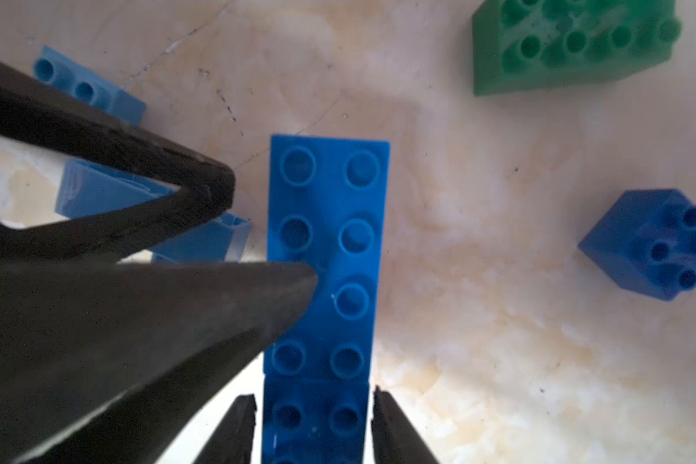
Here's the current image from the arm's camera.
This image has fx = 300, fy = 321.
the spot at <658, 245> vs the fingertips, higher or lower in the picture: Higher
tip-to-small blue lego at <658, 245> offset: Right by 0.141 meters, up by 0.036 meters, forward by 0.047 meters
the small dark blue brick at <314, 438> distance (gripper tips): 0.010 meters
